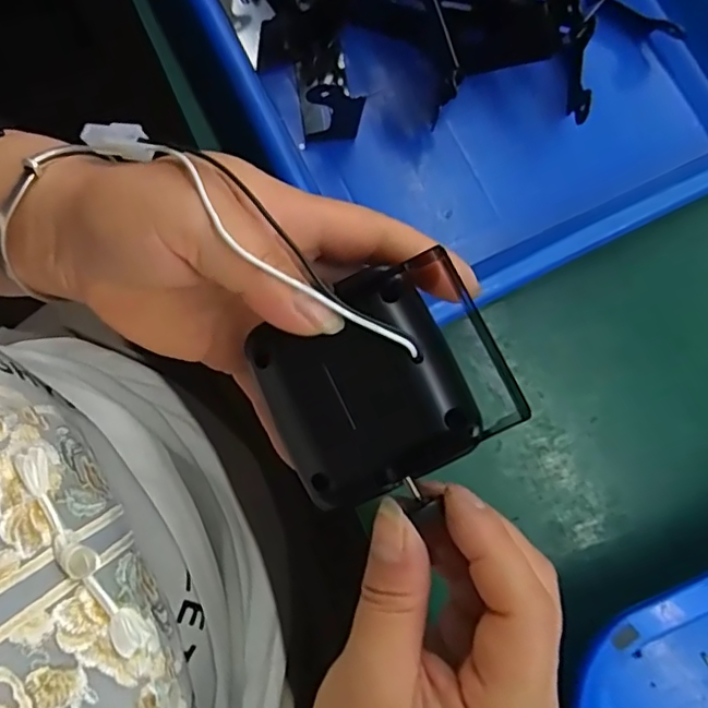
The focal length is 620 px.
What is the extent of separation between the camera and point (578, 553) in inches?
11.57

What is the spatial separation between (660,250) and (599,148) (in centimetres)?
6.0

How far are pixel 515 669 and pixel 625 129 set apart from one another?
0.271m

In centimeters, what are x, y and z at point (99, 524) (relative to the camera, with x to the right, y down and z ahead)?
(-9.7, 6.4, 23.3)

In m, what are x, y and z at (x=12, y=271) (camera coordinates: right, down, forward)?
(-0.127, -0.031, 0.221)

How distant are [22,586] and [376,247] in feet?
0.530

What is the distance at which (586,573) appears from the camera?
29.1cm

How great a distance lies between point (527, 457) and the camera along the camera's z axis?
29.8 centimetres

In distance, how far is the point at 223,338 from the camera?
0.768 feet

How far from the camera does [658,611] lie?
250 mm

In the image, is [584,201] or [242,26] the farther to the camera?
[242,26]

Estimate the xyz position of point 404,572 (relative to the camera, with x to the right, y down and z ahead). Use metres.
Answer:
(0.015, 0.067, 0.200)

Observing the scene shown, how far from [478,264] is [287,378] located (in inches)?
5.21

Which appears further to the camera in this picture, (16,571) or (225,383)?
(225,383)

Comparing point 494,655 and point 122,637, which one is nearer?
point 494,655

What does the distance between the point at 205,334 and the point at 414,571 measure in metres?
0.110

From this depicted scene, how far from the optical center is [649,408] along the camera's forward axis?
1.016 feet

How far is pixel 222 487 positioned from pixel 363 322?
0.221 m

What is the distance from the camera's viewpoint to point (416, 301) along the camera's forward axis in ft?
0.739

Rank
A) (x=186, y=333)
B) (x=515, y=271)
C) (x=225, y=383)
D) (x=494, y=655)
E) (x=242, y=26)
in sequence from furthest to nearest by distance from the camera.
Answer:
(x=225, y=383) > (x=242, y=26) > (x=515, y=271) > (x=186, y=333) > (x=494, y=655)

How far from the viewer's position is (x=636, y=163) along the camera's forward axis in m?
0.323

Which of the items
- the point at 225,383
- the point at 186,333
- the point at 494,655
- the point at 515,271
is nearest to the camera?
the point at 494,655

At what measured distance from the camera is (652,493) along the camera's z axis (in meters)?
0.302
